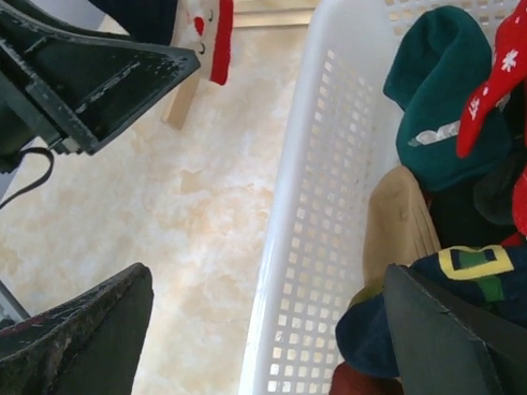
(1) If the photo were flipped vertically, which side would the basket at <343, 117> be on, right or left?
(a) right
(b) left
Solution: a
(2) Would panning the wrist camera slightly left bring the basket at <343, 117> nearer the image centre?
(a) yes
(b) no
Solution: b
